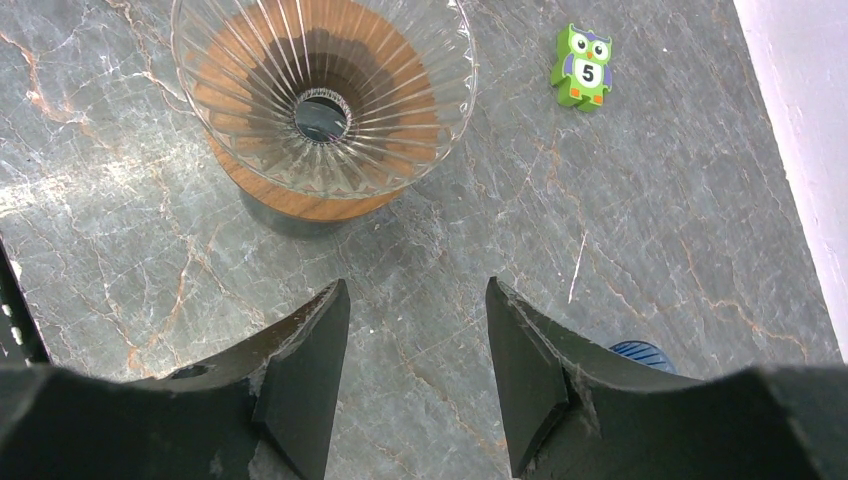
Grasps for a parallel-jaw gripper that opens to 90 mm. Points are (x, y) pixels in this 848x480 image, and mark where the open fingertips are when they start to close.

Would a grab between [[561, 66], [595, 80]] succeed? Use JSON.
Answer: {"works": false, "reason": "too_narrow"}

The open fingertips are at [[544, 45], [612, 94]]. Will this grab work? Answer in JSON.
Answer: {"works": true}

